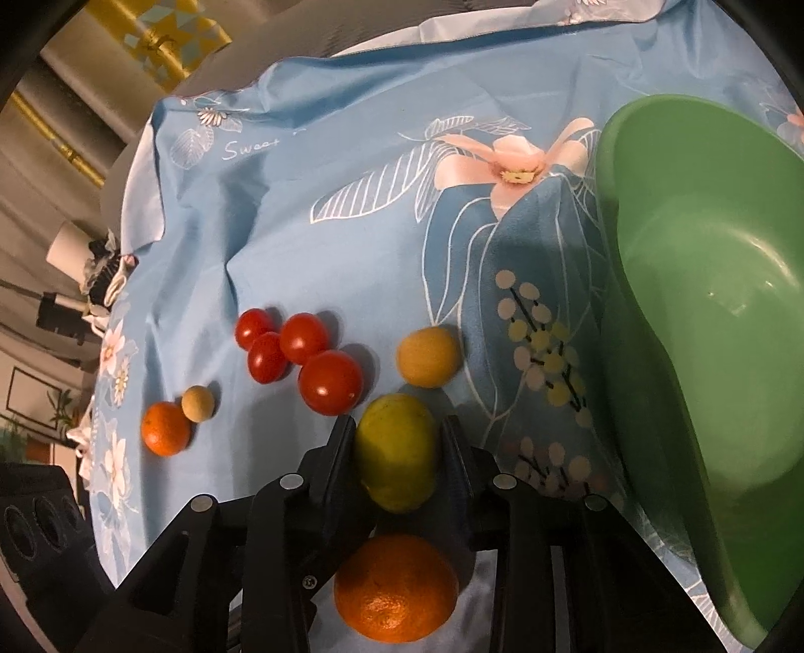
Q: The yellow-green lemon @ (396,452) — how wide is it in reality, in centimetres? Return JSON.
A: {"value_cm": 2.9}
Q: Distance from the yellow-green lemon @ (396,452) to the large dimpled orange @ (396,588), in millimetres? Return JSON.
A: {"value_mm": 47}
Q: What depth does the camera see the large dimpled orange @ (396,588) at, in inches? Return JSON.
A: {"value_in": 2.9}
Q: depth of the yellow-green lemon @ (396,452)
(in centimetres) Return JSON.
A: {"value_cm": 9.9}
